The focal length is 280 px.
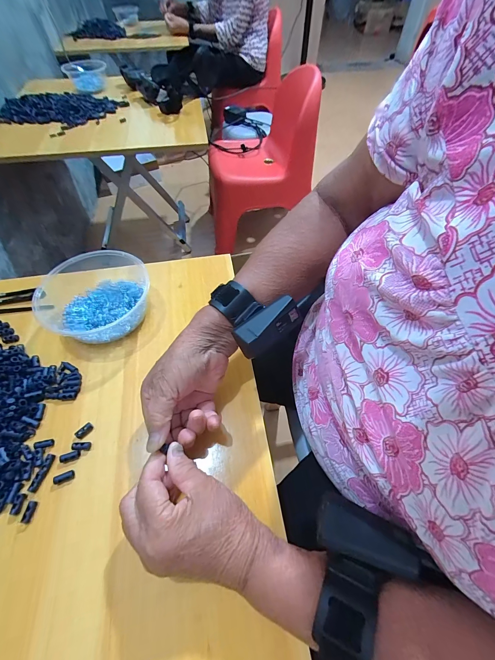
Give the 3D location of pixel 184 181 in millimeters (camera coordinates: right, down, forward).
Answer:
(-327, -770, 1465)

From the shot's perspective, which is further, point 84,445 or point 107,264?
point 107,264

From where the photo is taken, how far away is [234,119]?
48.57 inches

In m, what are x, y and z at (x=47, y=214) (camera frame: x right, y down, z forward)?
(-0.699, -0.405, 0.989)

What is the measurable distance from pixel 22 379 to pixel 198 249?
104.8 cm

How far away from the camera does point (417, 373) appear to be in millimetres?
182

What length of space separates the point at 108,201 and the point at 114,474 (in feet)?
4.986

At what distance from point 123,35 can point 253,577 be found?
6.220ft

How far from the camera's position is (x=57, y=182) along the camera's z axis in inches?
41.10

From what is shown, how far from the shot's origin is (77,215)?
3.868 ft

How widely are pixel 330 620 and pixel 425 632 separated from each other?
5.6cm

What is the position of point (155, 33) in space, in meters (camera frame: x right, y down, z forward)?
(-0.410, -1.325, 1.265)

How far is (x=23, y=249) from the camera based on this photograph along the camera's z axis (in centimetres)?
83.2

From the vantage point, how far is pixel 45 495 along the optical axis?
28.7 cm

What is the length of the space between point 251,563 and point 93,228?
1.467 m

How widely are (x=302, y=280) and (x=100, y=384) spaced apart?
0.277 metres

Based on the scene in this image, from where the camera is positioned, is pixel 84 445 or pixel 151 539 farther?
pixel 84 445

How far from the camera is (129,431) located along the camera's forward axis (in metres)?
0.323

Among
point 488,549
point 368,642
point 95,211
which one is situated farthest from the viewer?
point 95,211

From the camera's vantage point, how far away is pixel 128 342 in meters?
0.386

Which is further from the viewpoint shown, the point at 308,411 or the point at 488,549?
the point at 308,411

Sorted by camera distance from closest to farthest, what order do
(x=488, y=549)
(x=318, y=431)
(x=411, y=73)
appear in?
(x=488, y=549) < (x=411, y=73) < (x=318, y=431)

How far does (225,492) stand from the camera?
242mm
